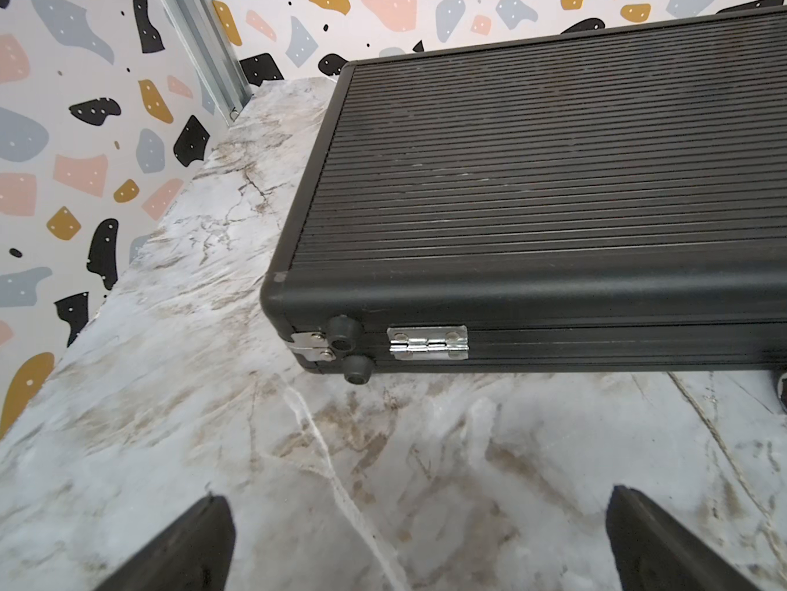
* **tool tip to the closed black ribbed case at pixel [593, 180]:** 14.4 centimetres
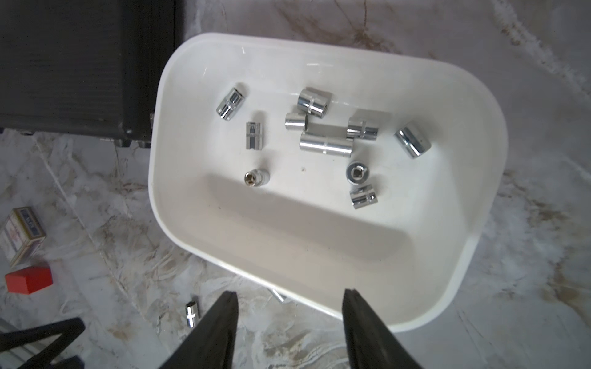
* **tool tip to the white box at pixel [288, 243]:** 11.8 centimetres
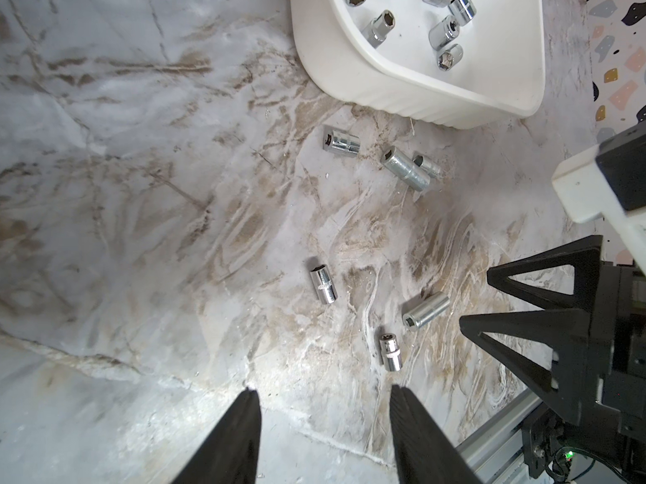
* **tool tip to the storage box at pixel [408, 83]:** 17.2 centimetres
